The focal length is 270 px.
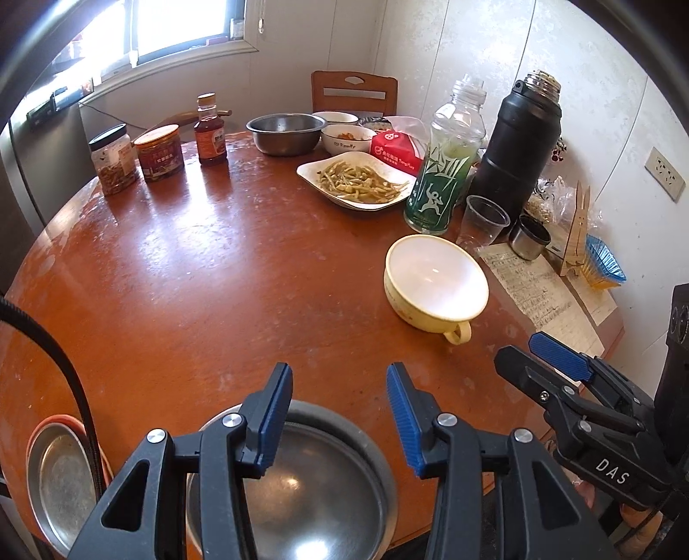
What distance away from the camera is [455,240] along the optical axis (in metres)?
0.36

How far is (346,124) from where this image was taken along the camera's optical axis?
0.48m

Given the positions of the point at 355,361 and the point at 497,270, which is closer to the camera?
the point at 355,361

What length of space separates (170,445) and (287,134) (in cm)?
50.5

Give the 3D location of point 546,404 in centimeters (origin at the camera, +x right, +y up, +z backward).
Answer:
(10.1, -5.1, -9.3)

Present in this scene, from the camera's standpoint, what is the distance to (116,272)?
261 millimetres

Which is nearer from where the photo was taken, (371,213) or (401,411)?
(401,411)

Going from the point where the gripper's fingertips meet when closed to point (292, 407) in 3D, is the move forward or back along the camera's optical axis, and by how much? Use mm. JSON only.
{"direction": "forward", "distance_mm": 36}

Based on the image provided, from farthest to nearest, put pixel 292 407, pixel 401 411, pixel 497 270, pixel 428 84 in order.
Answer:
pixel 428 84
pixel 497 270
pixel 292 407
pixel 401 411

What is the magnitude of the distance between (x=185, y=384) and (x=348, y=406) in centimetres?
14.9

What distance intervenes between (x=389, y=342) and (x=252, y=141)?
564 mm

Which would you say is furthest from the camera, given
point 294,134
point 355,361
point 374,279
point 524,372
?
point 294,134

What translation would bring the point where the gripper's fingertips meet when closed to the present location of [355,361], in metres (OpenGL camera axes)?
(0.012, -0.021, -0.107)

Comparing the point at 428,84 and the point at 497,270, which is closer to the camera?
the point at 497,270

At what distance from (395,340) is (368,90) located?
4.057 feet

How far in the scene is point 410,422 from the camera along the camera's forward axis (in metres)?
0.08

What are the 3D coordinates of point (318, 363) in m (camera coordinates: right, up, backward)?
(-0.021, -0.057, -0.233)

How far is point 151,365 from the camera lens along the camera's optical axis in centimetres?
20.4

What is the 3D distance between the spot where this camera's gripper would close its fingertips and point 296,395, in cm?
10.2

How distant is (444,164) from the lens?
0.27 meters

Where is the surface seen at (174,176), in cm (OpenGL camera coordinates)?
(-33.9, 25.1, -41.2)

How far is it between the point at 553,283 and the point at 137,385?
592 millimetres

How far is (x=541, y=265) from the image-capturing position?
1.205 ft

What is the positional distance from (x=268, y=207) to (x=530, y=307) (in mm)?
407

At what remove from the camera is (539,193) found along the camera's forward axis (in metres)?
0.44

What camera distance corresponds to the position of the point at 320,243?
0.33 meters

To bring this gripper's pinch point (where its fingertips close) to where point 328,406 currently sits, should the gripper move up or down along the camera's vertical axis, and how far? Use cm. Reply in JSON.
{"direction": "down", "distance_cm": 5.4}
